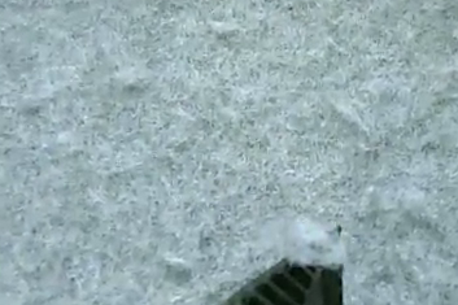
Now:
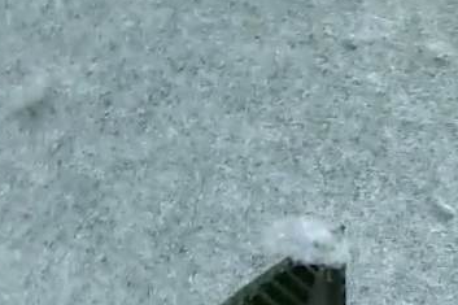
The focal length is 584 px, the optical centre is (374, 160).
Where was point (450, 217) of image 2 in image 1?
[194, 273]
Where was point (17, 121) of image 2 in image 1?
out of view
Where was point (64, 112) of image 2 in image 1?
out of view
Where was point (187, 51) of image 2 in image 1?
out of view
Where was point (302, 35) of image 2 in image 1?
out of view
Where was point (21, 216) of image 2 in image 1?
out of view
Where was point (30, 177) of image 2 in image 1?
out of view
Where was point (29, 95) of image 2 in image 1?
out of view
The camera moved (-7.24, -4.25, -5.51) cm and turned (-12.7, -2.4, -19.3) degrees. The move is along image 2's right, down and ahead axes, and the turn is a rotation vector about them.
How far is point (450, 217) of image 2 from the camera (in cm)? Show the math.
Same point in image 1: (194, 273)
Lens distortion: small
With the camera's turn undone = (194, 273) rotated by (12.7, 2.4, 19.3) degrees = (216, 84)
Shift in x = 216 − 450 = -234 px
Pixels from centre = 216 − 374 = -158 px
Depth = (focal length × move right − pixels from centre × move ahead) ÷ shift = (584 × (-7.24) − (-158) × (-5.51)) ÷ (-234) = (-4228.16 − 870.58) ÷ (-234) = -5098.74 ÷ (-234) = 21.8 cm
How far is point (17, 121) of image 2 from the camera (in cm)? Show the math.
Same point in image 1: out of view, so can't triangulate
Depth ≈ 25.2 cm
